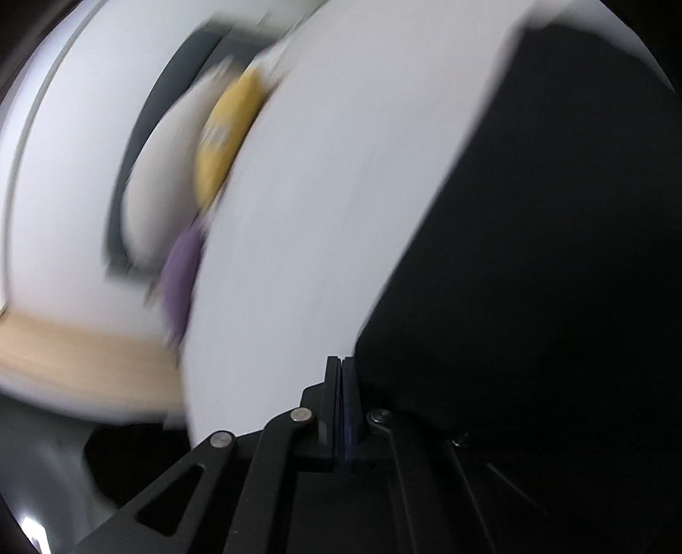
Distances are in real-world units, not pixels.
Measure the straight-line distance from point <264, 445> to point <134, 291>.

239.3 cm

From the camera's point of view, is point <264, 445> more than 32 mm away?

yep

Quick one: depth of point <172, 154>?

81.1 cm

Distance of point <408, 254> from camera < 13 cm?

yep

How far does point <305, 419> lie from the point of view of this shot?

7.9 cm

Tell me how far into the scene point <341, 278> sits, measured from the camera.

12.9 cm

